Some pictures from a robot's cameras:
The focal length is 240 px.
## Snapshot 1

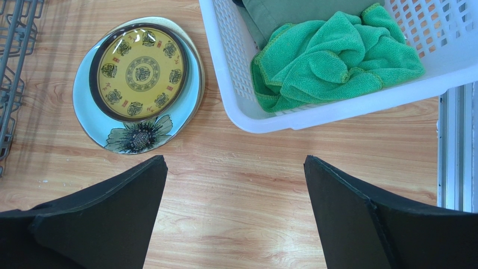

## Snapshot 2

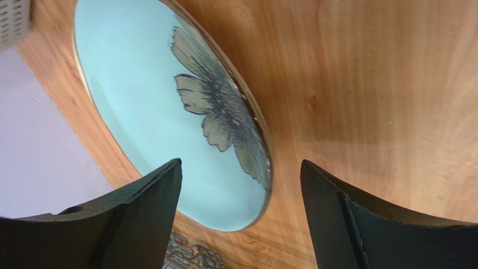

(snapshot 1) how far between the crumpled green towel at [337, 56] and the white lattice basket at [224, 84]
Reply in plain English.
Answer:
The Euclidean distance from the crumpled green towel at [337, 56] to the white lattice basket at [224, 84] measures 11.9 cm.
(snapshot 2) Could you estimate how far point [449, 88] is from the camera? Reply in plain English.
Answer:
The depth of point [449, 88] is 10.3 cm.
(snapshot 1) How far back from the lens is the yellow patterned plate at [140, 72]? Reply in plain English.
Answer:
The estimated depth of the yellow patterned plate at [140, 72] from the camera is 36.0 cm.
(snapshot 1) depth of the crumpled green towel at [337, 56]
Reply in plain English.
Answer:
From the look of it, the crumpled green towel at [337, 56] is 24.6 cm from the camera.
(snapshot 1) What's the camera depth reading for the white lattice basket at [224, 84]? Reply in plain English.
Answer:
Measured from the camera, the white lattice basket at [224, 84] is 25.2 cm away.
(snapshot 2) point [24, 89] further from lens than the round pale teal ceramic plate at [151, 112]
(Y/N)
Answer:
Y
